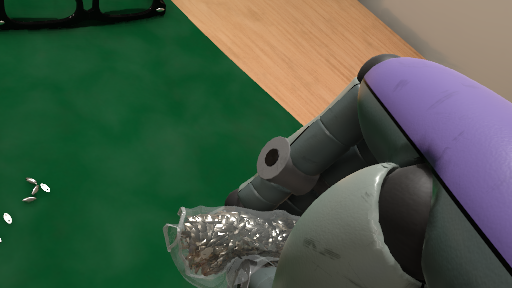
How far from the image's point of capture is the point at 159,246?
0.28 meters

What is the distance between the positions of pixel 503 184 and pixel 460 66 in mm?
515

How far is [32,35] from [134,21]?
0.275 ft

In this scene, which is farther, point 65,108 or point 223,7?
point 223,7

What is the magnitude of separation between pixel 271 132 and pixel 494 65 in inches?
11.86

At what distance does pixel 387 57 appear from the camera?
0.422 feet

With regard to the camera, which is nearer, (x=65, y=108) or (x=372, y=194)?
(x=372, y=194)

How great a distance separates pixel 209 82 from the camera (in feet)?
1.23

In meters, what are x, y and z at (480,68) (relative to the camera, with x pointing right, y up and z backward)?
(0.261, 0.088, -0.514)

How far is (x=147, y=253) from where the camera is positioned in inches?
10.82

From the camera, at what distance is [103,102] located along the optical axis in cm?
32.6

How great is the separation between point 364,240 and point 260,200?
0.232 feet

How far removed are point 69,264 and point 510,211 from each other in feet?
0.81

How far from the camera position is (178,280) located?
272mm

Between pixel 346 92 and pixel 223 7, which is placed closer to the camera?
pixel 346 92

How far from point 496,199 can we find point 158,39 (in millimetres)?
354

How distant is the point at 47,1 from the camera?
0.36 metres

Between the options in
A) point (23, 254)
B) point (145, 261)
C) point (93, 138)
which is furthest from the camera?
point (93, 138)

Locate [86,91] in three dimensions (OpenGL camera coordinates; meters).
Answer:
(-0.125, 0.039, -0.326)

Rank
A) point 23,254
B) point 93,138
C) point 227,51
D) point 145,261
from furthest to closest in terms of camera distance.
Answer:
point 227,51 → point 93,138 → point 145,261 → point 23,254

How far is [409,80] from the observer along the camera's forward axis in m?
0.10

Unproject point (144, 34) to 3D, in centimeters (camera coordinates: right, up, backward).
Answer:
(-9.6, 9.4, -38.1)

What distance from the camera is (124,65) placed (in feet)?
1.16
